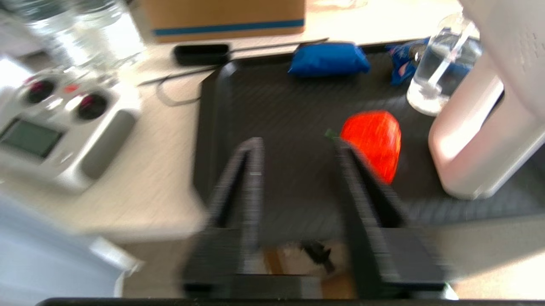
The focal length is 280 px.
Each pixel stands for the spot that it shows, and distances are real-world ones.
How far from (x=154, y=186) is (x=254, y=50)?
0.914 feet

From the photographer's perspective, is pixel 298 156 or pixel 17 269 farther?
pixel 298 156

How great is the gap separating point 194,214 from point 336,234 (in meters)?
0.16

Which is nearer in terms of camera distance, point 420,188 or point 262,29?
point 420,188

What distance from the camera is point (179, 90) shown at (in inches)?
16.79

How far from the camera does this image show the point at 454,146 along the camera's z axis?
0.30m

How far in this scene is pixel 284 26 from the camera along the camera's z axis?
486 millimetres

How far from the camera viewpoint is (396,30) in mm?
485

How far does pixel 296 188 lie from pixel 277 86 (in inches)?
6.67

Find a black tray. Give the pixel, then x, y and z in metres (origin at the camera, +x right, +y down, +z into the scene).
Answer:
[221,85], at (-0.075, -0.094, 0.399)

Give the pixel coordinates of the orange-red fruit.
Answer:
(372, 142)

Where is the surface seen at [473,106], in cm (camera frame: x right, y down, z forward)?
(20.3, -4.5, 28.1)

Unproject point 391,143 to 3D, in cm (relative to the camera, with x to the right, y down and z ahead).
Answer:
(11.2, -0.7, 26.6)

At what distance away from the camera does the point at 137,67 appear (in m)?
0.46

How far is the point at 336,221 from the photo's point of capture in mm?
292

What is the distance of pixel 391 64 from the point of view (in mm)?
428

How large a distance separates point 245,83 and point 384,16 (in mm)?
299

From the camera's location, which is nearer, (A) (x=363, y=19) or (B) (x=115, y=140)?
(B) (x=115, y=140)

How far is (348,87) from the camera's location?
406mm
